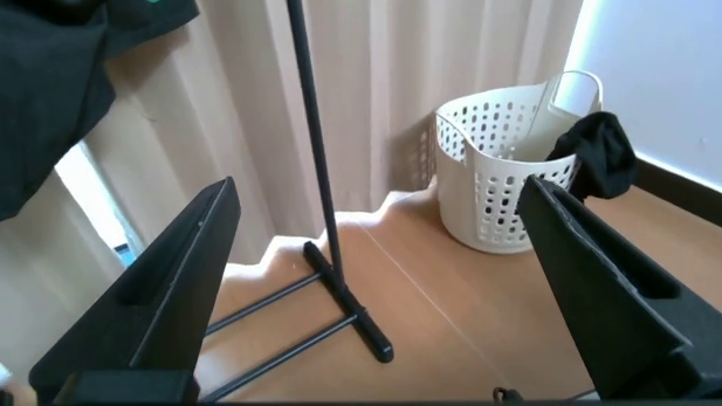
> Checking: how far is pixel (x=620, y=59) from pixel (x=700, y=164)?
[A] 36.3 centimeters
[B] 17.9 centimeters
A
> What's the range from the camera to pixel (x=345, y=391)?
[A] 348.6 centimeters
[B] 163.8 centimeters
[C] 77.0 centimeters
C
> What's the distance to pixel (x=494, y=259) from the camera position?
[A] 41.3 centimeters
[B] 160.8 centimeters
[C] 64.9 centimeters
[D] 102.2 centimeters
D
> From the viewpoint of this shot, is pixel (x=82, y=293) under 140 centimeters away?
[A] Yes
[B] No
A
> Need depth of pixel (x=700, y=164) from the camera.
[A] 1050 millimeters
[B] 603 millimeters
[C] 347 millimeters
A
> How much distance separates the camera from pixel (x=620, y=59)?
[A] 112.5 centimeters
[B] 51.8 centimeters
A
